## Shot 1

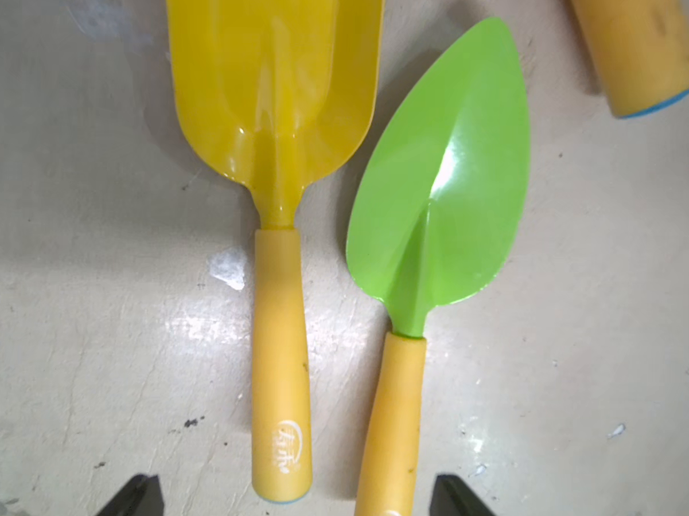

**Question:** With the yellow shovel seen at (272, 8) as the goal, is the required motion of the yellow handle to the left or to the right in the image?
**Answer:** Left

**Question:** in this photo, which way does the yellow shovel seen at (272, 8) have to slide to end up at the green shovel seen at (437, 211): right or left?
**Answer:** Right

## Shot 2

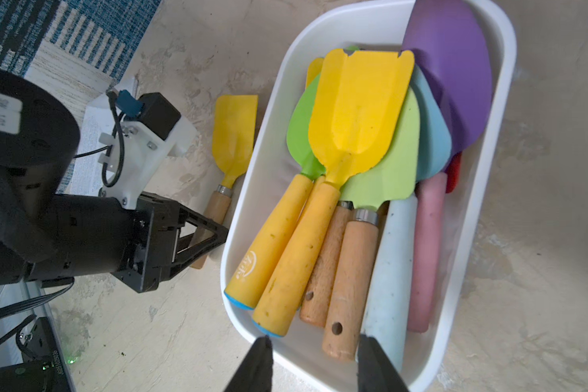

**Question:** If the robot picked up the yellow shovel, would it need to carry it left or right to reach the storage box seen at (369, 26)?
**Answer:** Right

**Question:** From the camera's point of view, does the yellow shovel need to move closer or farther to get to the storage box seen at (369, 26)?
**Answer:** Closer

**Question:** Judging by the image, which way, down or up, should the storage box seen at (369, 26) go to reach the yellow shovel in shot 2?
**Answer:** Down

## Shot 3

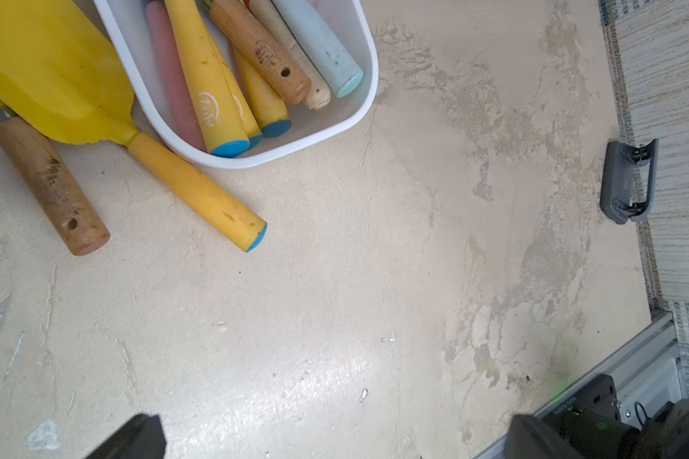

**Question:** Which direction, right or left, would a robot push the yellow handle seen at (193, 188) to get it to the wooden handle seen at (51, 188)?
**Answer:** Left

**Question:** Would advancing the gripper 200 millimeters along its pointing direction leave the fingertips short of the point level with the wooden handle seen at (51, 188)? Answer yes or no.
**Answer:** No

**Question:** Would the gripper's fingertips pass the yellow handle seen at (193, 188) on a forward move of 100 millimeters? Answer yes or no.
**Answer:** No

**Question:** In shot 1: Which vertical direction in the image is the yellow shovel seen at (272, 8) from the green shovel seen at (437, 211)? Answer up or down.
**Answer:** Up

